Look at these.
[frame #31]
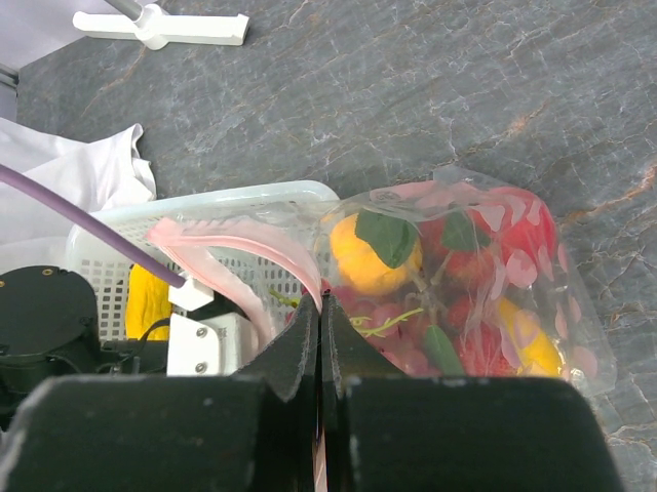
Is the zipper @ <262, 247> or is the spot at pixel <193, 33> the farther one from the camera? The spot at pixel <193, 33>.
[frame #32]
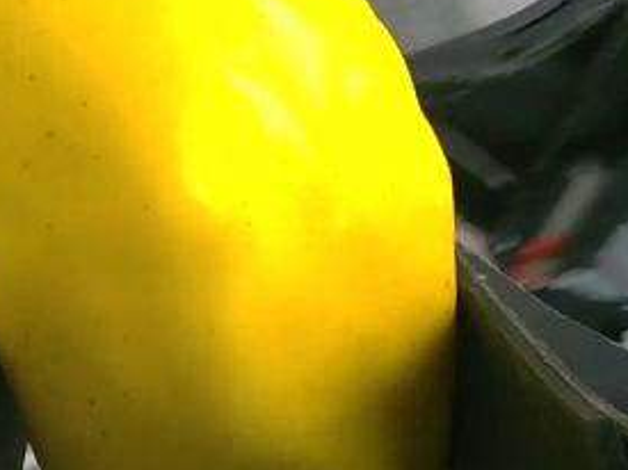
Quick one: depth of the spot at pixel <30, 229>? 9.3 cm.
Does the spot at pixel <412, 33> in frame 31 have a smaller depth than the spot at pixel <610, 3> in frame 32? No.
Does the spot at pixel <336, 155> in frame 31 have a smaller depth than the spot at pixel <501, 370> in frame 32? No.
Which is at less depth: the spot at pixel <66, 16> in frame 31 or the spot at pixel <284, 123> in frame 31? The spot at pixel <284, 123> in frame 31.
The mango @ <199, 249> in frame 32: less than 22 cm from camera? Yes.
